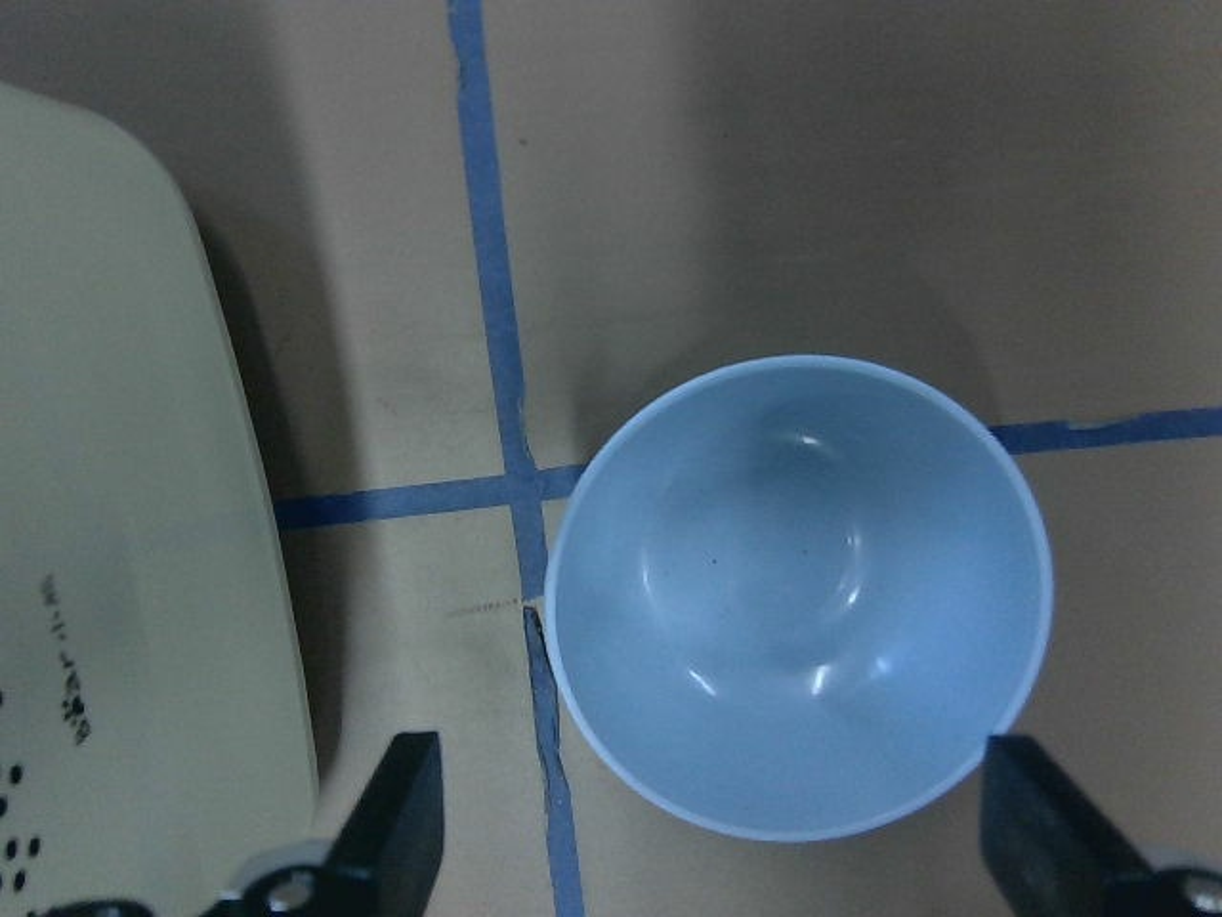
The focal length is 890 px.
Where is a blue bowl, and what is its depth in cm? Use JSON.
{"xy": [799, 574], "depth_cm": 29.1}
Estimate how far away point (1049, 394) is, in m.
0.284
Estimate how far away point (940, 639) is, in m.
0.272
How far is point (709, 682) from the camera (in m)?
0.289
